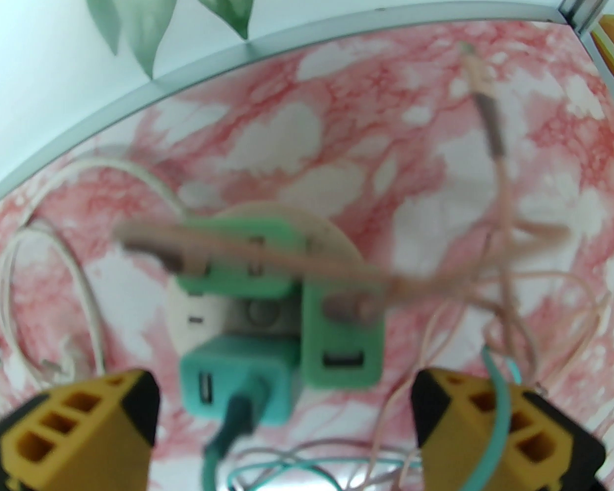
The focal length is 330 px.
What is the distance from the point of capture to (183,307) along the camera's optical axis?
14.9cm

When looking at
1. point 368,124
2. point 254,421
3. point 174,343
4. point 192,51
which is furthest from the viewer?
point 192,51

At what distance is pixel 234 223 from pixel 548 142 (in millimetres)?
203

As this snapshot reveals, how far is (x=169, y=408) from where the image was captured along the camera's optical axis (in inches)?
6.90

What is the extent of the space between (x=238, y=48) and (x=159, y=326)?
198 mm

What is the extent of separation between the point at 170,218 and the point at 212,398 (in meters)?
0.12

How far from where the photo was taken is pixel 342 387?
0.10 metres

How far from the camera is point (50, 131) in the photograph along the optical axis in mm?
207

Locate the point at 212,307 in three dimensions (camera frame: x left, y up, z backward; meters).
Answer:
(0.043, -0.029, -0.146)

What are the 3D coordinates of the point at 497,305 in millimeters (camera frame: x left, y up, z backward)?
(-107, -34, -158)

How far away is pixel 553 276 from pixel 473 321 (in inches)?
2.52

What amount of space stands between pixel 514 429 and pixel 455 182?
140mm

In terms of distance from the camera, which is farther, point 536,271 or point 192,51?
point 192,51

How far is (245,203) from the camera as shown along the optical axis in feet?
0.58

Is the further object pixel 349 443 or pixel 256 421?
pixel 349 443

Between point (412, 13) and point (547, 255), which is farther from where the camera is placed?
point (412, 13)

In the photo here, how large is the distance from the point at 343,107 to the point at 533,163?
0.13m

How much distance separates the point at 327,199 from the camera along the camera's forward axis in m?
0.17

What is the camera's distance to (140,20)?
0.482ft

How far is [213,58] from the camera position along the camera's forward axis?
0.664ft

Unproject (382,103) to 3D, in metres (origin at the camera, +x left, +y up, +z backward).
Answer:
(-0.045, 0.082, -0.175)

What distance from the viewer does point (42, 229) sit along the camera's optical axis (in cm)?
19.7

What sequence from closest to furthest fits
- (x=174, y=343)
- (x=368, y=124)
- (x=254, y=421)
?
(x=254, y=421), (x=174, y=343), (x=368, y=124)
